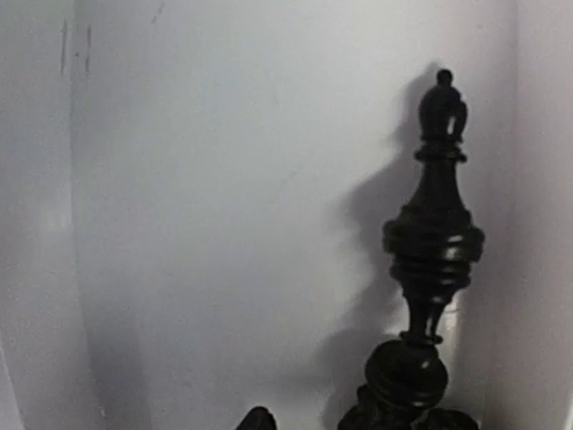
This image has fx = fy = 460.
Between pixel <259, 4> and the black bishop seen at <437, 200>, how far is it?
~5.4 cm
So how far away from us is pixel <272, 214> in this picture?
~9.6 cm
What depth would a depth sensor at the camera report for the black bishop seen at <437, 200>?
~8.1 cm
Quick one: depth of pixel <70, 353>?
~9.8 cm
